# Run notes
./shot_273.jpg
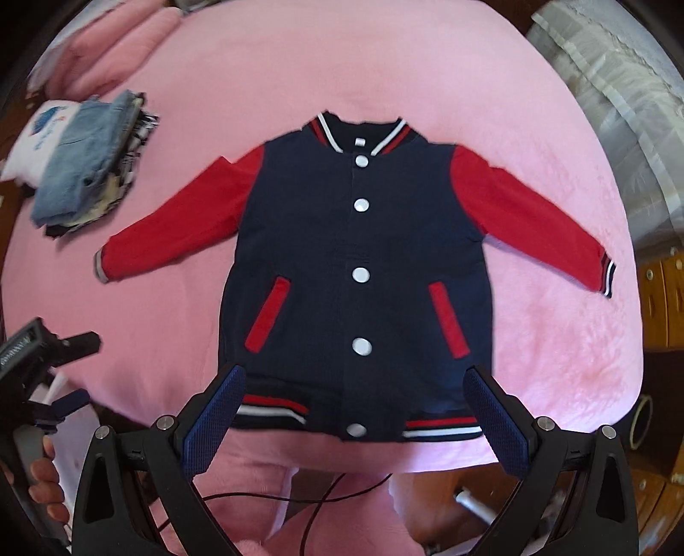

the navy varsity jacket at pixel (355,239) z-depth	29.8 centimeters
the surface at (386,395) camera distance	26.0 centimeters
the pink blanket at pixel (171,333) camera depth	30.4 centimeters
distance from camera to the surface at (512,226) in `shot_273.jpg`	29.7 centimeters
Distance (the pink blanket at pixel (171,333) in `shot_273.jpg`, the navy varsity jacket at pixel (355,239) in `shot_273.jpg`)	28.1 centimeters
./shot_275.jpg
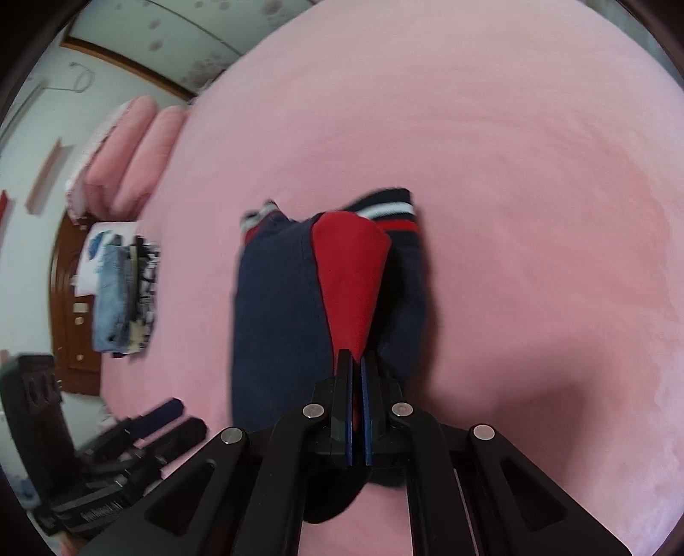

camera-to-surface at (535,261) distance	13.9 centimeters
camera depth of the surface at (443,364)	16.0 centimeters
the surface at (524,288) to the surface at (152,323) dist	73.2 centimeters
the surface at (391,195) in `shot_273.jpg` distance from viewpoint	30.8 centimeters
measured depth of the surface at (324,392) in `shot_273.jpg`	26.2 centimeters
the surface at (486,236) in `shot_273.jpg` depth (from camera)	30.2 centimeters
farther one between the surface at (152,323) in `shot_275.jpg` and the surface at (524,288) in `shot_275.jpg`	The surface at (152,323) in `shot_275.jpg`
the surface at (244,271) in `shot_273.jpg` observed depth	29.5 centimeters
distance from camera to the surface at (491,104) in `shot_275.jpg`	17.1 centimeters
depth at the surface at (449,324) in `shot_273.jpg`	27.5 centimeters
